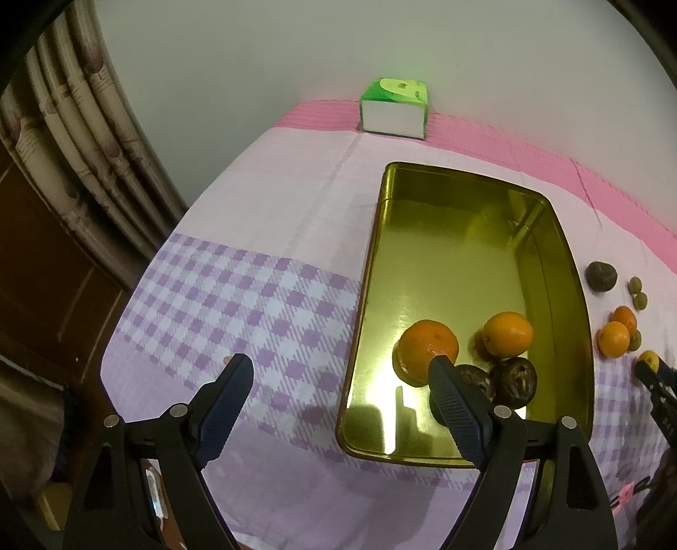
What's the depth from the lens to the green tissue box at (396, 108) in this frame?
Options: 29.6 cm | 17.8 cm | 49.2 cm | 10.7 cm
29.6 cm
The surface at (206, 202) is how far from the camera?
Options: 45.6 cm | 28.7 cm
28.7 cm
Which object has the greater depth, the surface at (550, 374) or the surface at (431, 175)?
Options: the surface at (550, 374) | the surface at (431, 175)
the surface at (431, 175)
